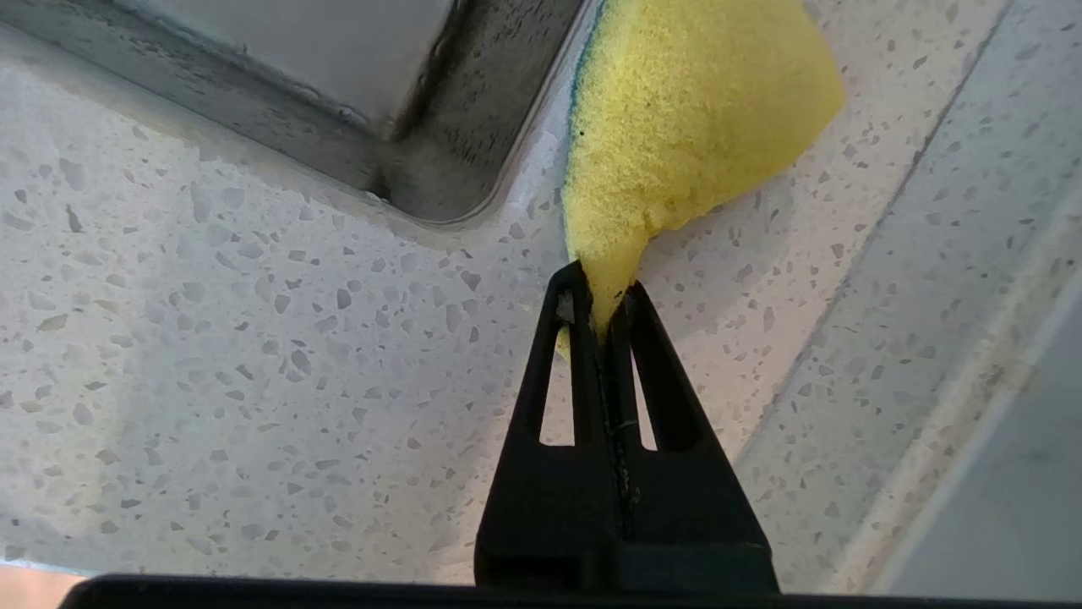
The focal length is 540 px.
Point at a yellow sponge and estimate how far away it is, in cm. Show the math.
Location: (685, 128)
Endpoints: (586, 49), (728, 200)
Size in the image = √((728 - 586)² + (200 - 49)²) = 207 px
Actual size ≈ 4.6 cm
Depth = focal length · actual size / size in the image = 540 · 4.6 / 207 = 12.0 cm
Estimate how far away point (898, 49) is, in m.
0.130
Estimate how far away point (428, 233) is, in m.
0.130
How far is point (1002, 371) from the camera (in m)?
0.114
